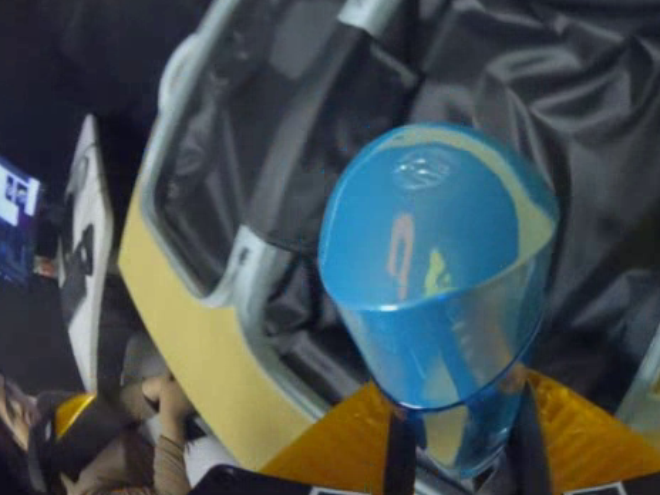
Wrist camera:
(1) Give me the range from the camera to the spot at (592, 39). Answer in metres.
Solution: 0.210 meters
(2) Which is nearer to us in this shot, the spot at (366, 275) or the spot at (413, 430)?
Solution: The spot at (366, 275)
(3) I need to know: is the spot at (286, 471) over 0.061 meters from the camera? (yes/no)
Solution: Yes
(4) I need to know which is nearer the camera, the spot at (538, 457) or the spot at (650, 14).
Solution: The spot at (538, 457)
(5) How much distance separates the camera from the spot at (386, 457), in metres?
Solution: 0.096 meters
